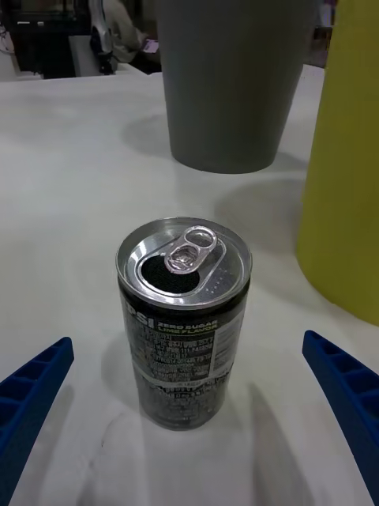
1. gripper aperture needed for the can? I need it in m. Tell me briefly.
The can: about 0.049 m.
